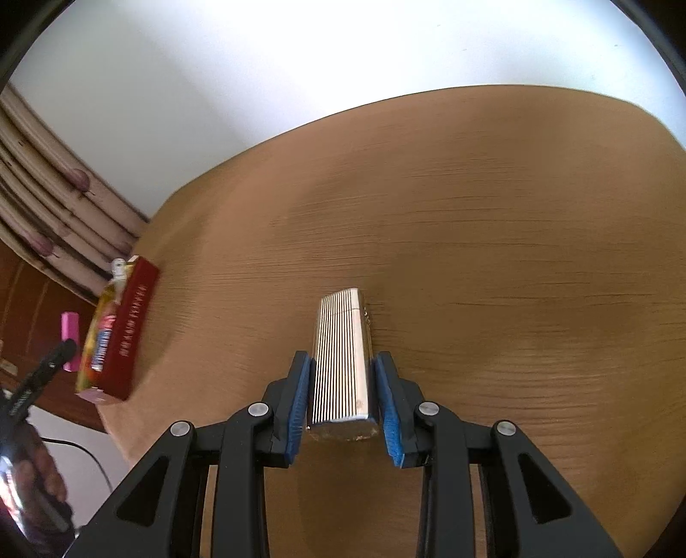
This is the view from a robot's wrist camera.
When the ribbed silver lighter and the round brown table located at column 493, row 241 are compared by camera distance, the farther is the round brown table.
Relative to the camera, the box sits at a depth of 26.7 centimeters.
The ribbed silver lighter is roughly 2.6 centimeters across.
